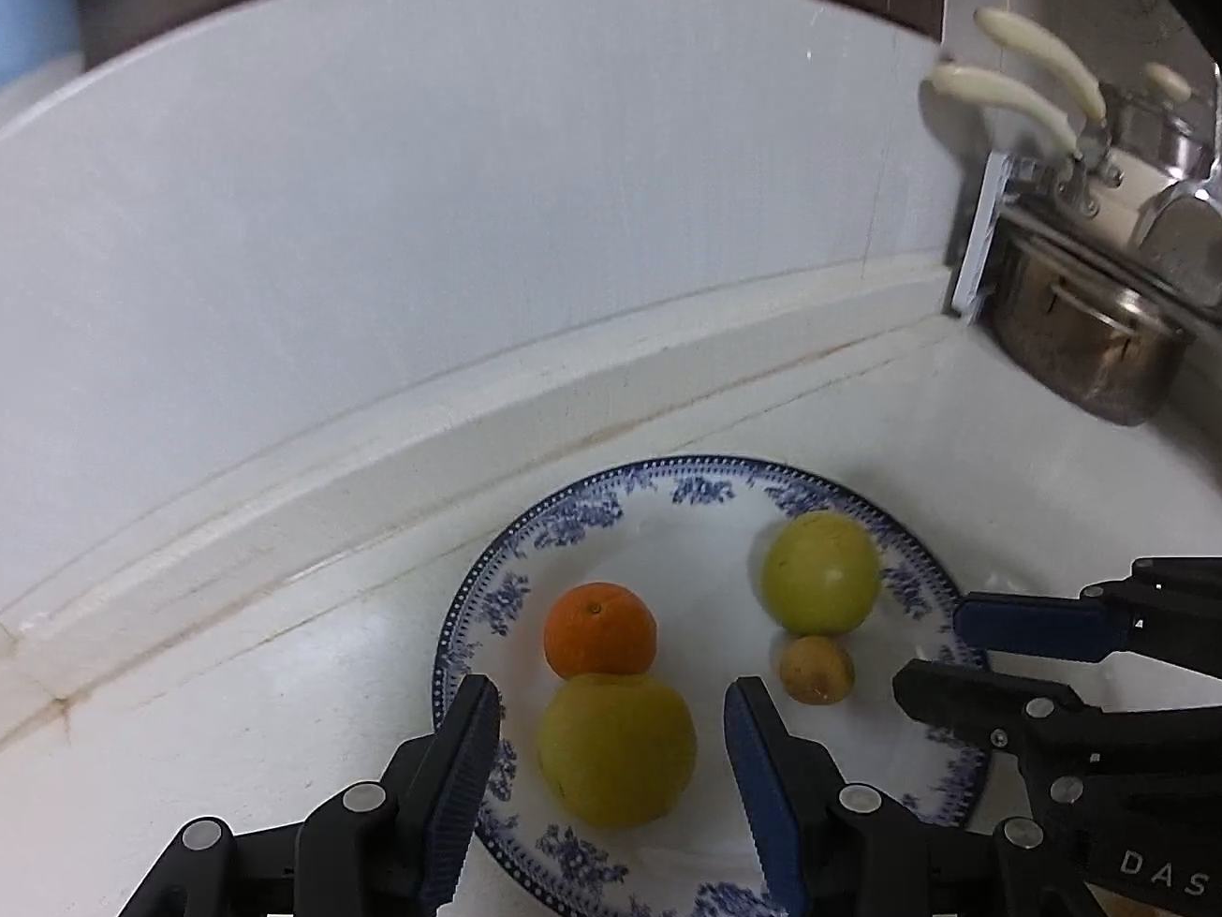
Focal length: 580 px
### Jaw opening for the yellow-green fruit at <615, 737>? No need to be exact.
approx. 5 centimetres

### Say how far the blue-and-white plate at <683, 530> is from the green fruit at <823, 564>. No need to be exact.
approx. 7 centimetres

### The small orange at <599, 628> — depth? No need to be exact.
approx. 19 centimetres

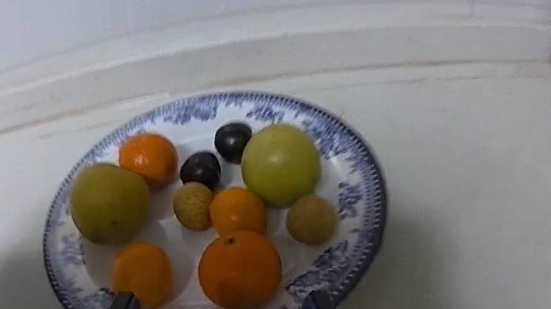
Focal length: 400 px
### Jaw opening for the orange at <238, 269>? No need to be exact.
approx. 4 centimetres

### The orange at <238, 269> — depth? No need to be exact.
approx. 18 centimetres

